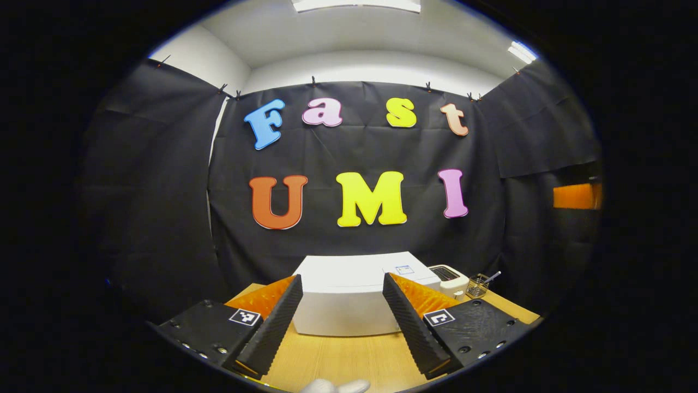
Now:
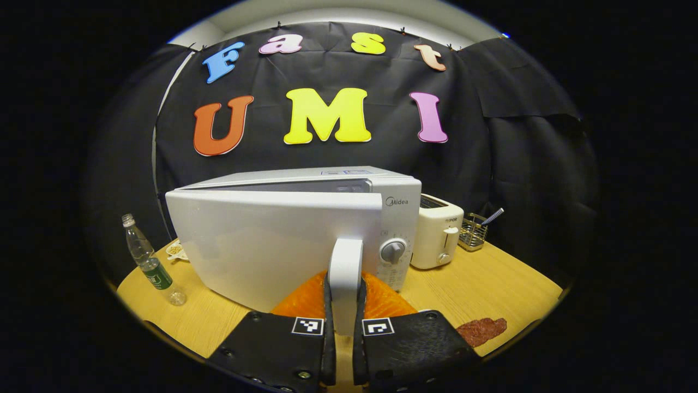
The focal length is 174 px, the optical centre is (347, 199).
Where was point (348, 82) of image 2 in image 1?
[387, 164]
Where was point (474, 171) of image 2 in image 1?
[489, 232]
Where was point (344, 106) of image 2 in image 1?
[385, 191]
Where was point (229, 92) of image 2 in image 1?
[282, 167]
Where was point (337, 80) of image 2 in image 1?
[377, 162]
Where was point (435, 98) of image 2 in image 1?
[459, 173]
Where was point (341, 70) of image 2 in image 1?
[380, 151]
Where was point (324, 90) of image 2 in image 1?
[368, 174]
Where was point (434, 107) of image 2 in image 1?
[458, 183]
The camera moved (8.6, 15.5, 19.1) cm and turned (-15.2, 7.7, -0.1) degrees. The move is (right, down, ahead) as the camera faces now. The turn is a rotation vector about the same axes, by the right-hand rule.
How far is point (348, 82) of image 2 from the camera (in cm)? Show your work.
Match in image 1: (387, 164)
Lens distortion: too large to triangulate
Depth by eye: about 57.3 cm
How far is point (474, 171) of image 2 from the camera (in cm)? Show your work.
Match in image 1: (489, 232)
Lens distortion: too large to triangulate
Depth by eye: about 65.6 cm
